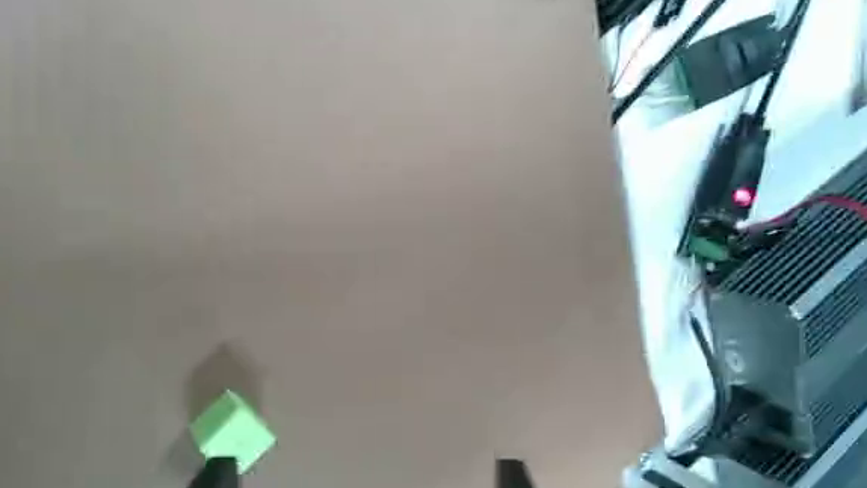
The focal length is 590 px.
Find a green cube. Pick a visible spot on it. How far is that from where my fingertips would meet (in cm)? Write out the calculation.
Where the fingertips would meet: pixel (370, 479), depth ≈ 15.6 cm
Green cube: pixel (233, 429), depth ≈ 19.5 cm
Ahead = object depth - fingertip depth = 19.5 - 15.6 = 3.9 cm
Right of the fingertips ≈ -4.8 cm
Down from the fingertips ≈ -0.4 cm
Total distance = √(ahead² + right² + down²) = √(3.9² + (-4.8)² + (-0.4)²) = 6.2 cm
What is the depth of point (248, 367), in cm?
22.0
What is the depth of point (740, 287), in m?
0.354
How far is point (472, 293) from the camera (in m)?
0.266
